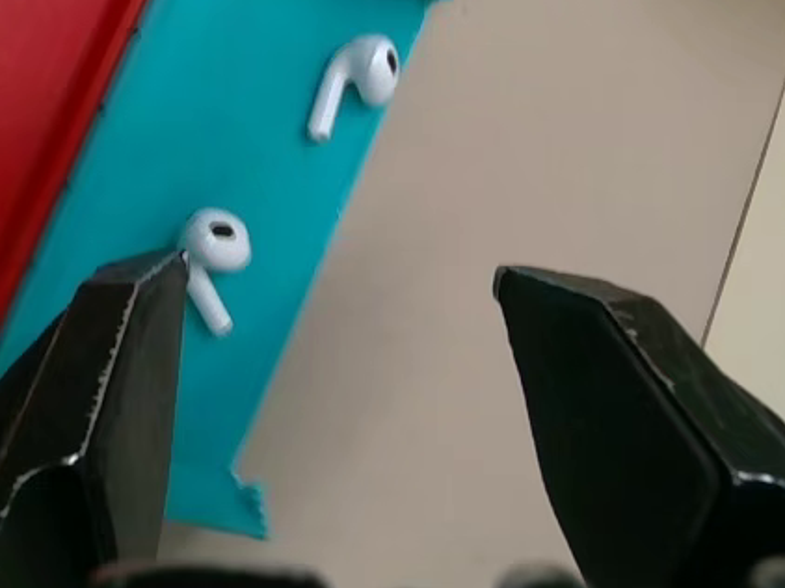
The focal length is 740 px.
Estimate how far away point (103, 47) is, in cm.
15.0
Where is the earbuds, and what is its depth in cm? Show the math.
Position in the image: (374, 69)
Opposite edges: (315, 103), (398, 57)
Size in the image = √((398 − 315)² + (103 − 57)²) = 95 px
Real size ≈ 2.3 cm
Depth = focal length × real size / size in the image = 740 × 2.3 / 95 = 17.9 cm
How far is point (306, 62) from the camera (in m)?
0.172
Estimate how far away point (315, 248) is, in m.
0.180
